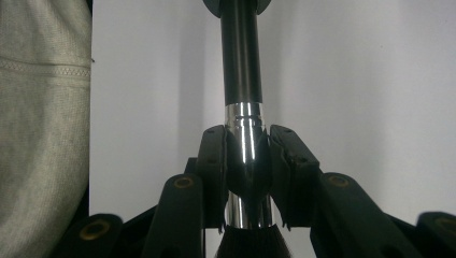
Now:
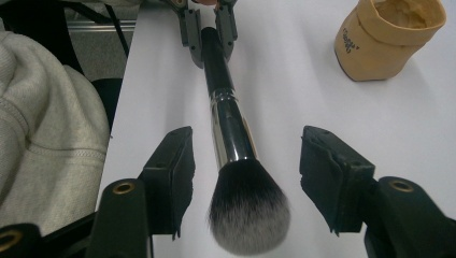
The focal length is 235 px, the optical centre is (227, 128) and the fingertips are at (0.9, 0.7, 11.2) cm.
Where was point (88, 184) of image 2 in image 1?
[82, 109]
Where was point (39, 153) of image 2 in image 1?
[11, 68]
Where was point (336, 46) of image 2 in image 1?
out of view
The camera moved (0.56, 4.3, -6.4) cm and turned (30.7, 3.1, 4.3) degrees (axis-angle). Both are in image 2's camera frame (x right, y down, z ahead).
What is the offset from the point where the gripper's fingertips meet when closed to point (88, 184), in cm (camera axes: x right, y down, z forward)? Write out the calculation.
Same point in image 1: (82, 109)
Lens distortion: small
With the camera's turn undone = (82, 109) rotated by (-30.7, -3.1, -4.3) degrees = (48, 259)
Shift in y = 259 - 184 = 75 px
Pixels from centre = 259 - 128 = 131 px
Depth = (focal length × move down - pixels from centre × move ahead) / shift = (235 × 4.3 - 131 × (-6.4)) / 75 = (1010.5 - (-838.4)) / 75 = 1848.9 / 75 = 24.7 cm
Right of the camera ≈ -14.8 cm
Down from the camera ≈ 5.9 cm
Offset = (right, down, depth) - fingertips = (-14.8, 5.9, 24.7) - (0.9, 0.7, 11.2) = (-15.7, 5.2, 13.5) cm
Between the fingers? no
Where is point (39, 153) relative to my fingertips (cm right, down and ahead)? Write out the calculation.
Same point in image 1: (11, 68)
Lens distortion: small
With the camera's turn undone = (11, 68) rotated by (-30.7, -3.1, -4.3) degrees = (-20, 216)
Shift in y = 216 - 153 = 63 px
Pixels from centre = 216 - 128 = 88 px
Depth = (focal length × move down - pixels from centre × move ahead) / shift = (235 × 4.3 - 88 × (-6.4)) / 63 = (1010.5 - (-563.2)) / 63 = 1573.7 / 63 = 25.0 cm
Right of the camera ≈ -20.3 cm
Down from the camera ≈ 2.6 cm
Offset = (right, down, depth) - fingertips = (-20.3, 2.6, 25.0) - (0.9, 0.7, 11.2) = (-21.2, 1.9, 13.8) cm
Between the fingers? no
